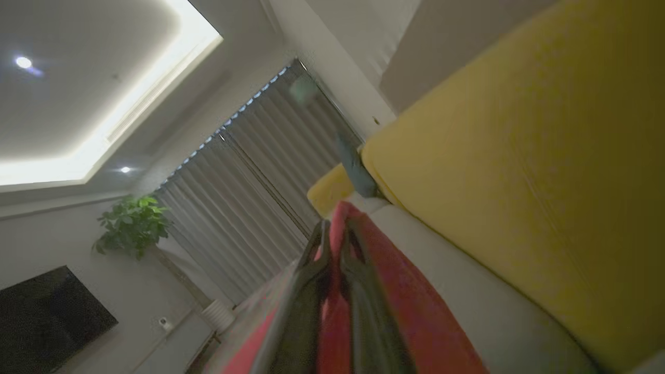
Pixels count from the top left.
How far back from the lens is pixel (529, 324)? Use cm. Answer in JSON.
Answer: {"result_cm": 37.4}
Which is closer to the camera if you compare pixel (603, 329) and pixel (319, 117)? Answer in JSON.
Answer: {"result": "pixel (603, 329)"}
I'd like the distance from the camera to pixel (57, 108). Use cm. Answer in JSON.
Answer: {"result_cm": 206.2}
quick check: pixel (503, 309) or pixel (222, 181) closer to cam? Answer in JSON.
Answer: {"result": "pixel (503, 309)"}
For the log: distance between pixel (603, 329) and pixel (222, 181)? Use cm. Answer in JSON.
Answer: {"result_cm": 384.8}
